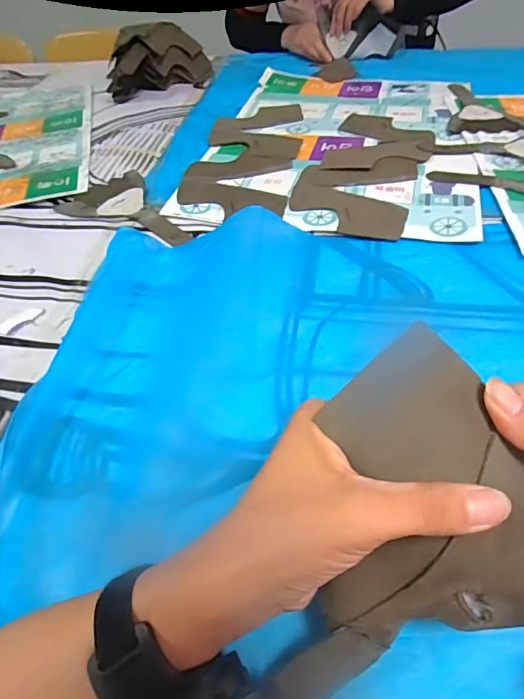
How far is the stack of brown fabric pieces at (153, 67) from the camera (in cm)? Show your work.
Edge pixels: (108, 67), (213, 67)
True size ≈ 19.9 cm
Size in pixels = 213 − 108 = 105 px
Focal length ≈ 460 px
Distance from the camera = focal length × true size ÷ size in pixels = 460 × 19.9 ÷ 105 = 87.2 cm
